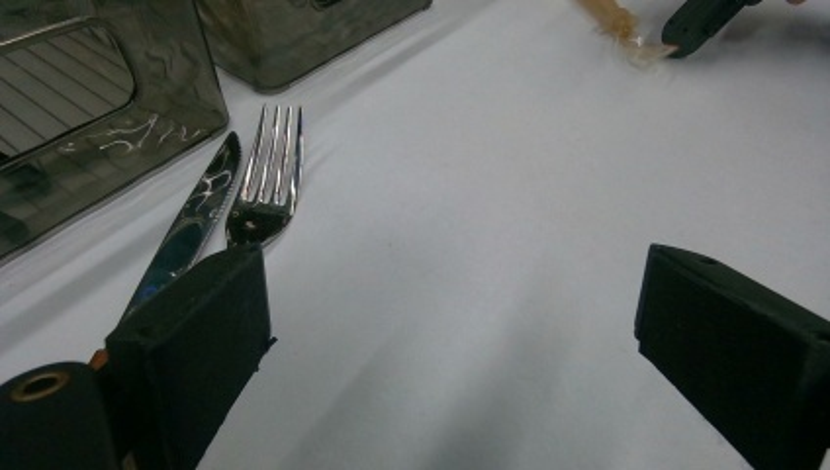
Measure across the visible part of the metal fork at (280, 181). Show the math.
Physical size ~ 2.5 cm
Opposite edges: (245, 170), (299, 187)
Size in the image = sqrt((299 - 245)**2 + (187 - 170)**2) = 57 px
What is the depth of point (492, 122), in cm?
21.5
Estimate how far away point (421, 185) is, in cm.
18.4
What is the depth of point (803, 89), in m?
0.263
